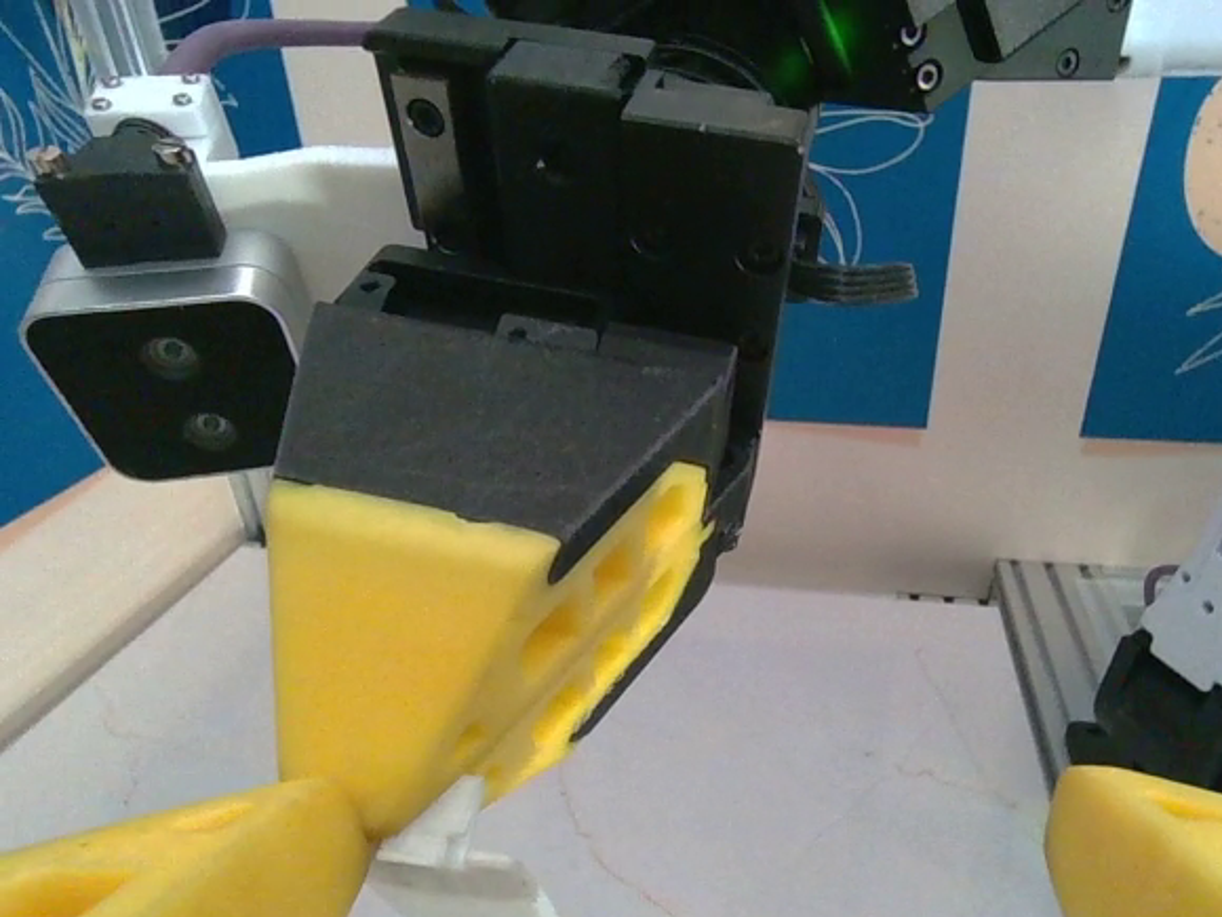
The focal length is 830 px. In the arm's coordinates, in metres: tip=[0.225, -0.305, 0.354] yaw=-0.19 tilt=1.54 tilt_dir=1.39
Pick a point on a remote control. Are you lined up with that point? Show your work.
Remote control: pixel (468, 896)
Spot straight below the gripper: below the picture
Gap right in the picture ≈ -0.027 m
Gap up in the picture ≈ -0.002 m
Picture right, in the arm's axes = (cos(yaw), sin(yaw)) = (cos(-0.19), sin(-0.19)) = (0.982, -0.189)
Picture up, in the arm's axes = (-sin(yaw), cos(yaw)) = (0.189, 0.982)
Move = gap right · picture right + gap up · picture up = -0.027 · (0.982, -0.189) + (-0.002) · (0.189, 0.982) = (-0.027, 0.003) m
New position = tip + move = (0.225, -0.305) + (-0.027, 0.003) = (0.198, -0.302) m
Distance to move = √((-0.027)² + 0.003²) = 0.027 m
Lined up (within 0.02 m)? 0.027 ≥ 0.02, so no
